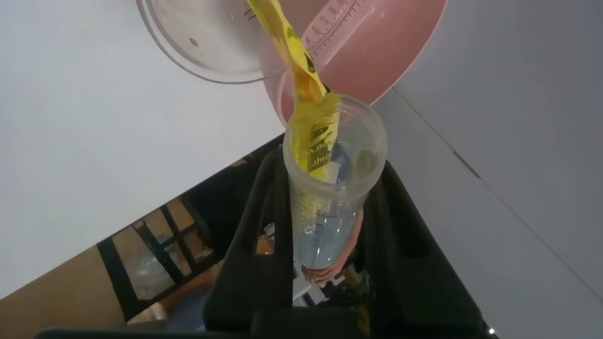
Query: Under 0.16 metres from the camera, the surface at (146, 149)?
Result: no
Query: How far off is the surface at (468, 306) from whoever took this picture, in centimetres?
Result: ~6.5 centimetres
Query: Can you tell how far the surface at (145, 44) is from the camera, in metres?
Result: ~0.194 metres
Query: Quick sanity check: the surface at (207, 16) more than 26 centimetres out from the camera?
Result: no
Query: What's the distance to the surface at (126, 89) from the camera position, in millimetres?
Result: ~212 millimetres
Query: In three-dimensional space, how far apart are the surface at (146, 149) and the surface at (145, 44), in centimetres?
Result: ~10.4 centimetres
